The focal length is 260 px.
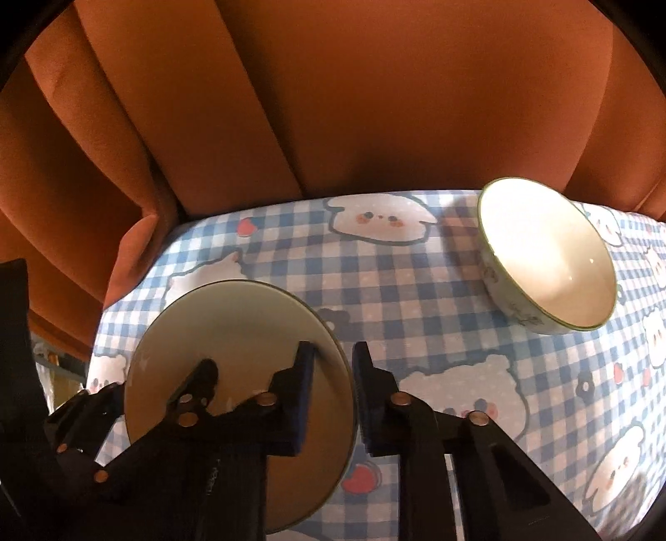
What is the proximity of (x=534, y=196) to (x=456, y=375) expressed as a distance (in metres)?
0.150

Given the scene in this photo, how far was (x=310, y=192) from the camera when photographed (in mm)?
250

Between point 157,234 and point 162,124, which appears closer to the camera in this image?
point 162,124

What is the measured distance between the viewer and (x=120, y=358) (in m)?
0.185

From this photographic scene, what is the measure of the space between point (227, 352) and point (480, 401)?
166 mm

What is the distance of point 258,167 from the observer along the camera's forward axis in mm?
206

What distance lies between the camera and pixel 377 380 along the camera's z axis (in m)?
0.087

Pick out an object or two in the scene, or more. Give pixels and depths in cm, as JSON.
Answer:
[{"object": "worktop", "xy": [416, 271], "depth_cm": 19.6}]

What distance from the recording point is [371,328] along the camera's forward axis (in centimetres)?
17.8

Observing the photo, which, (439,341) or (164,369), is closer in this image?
(164,369)

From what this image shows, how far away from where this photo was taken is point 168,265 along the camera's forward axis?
23.4cm

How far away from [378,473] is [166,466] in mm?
130

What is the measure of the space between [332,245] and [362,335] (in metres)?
0.084

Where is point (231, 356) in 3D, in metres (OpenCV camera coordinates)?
(-0.059, 0.041, 0.139)

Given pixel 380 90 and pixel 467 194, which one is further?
pixel 467 194

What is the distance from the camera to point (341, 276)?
0.201 metres

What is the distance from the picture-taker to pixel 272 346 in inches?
5.25

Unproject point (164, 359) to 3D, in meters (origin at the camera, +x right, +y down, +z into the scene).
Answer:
(-0.097, 0.043, 0.121)
